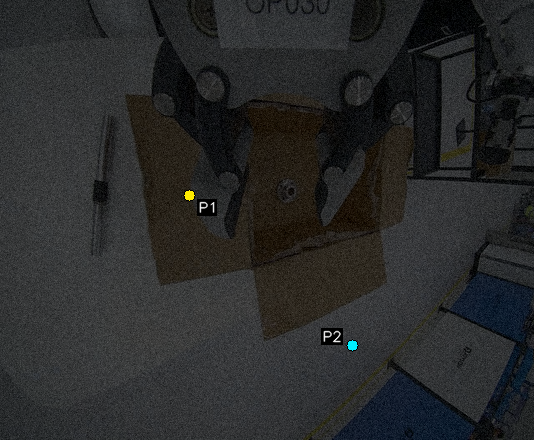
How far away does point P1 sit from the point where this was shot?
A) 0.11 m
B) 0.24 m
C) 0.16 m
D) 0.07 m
B
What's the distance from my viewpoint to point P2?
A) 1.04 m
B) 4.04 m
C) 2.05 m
C
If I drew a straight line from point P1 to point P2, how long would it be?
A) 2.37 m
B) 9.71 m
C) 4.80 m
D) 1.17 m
A
